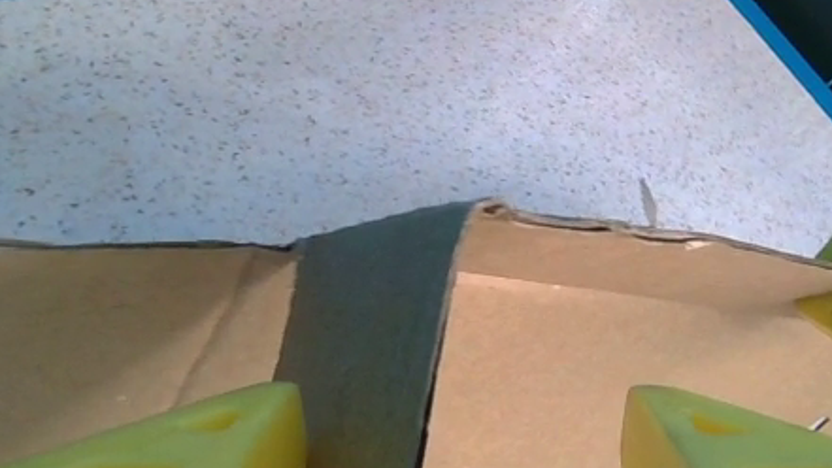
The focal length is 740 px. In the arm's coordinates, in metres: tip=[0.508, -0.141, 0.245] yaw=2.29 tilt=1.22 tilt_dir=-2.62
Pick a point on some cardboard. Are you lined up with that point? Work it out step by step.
Cardboard: pixel (466, 342)
Going straight down, the gripper lands: below the image
Error right in the image ≈ 0.033 m
Error up in the image ≈ 0.043 m
Image right, in the arm's axes = (cos(yaw), sin(yaw)) = (cos(2.29), sin(2.29)) = (-0.659, 0.752)
Image up, in the arm's axes = (-sin(yaw), cos(yaw)) = (-0.752, -0.659)
Move = error right · image right + error up · image up = 0.033 · (-0.659, 0.752) + 0.043 · (-0.752, -0.659) = (-0.054, -0.004) m
Target = tip + move = (0.508, -0.141) + (-0.054, -0.004) = (0.454, -0.145) m
Length of the move = √((-0.054)² + (-0.004)²) = 0.054 m
Lined up (within 0.02 m)? 0.054 ≥ 0.02, so no
